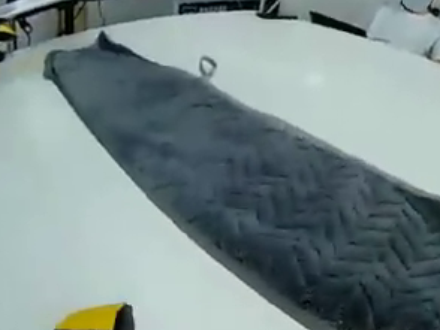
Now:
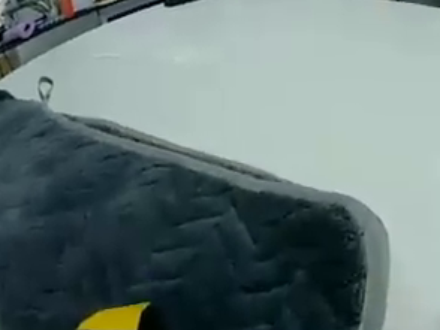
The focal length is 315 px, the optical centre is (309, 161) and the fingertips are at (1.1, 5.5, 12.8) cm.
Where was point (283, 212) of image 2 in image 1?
out of view
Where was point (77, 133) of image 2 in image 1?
[256, 117]
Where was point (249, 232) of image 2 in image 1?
[422, 217]
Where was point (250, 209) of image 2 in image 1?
[417, 204]
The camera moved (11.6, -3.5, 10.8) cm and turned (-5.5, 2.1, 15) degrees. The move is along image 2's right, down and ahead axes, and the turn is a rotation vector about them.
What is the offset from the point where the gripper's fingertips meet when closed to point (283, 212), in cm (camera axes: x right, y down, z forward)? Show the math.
Match in image 1: out of view, so can't triangulate
Depth by eye ≈ 14.3 cm
Right of the camera = (x - centre x) × depth / focal length = (283 - 309) × 14.3 / 315 = -1.2 cm
Down from the camera = (y - centre y) × depth / focal length = (212 - 161) × 14.3 / 315 = 2.3 cm
From the fingertips = (right, down, depth) - fingertips = (-1.2, 2.3, 14.3) - (1.1, 5.5, 12.8) = (-2.3, -3.2, 1.5) cm
Between the fingers? no
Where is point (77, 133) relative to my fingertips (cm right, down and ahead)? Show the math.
Match in image 1: (256, 117)
Lens distortion: too large to triangulate
Depth by eye ≈ 21.7 cm
Right of the camera ≈ -20.0 cm
Down from the camera ≈ -2.5 cm
From the fingertips = (right, down, depth) - fingertips = (-20.0, -2.5, 21.7) - (1.1, 5.5, 12.8) = (-21.1, -8.0, 8.9) cm
Between the fingers? no
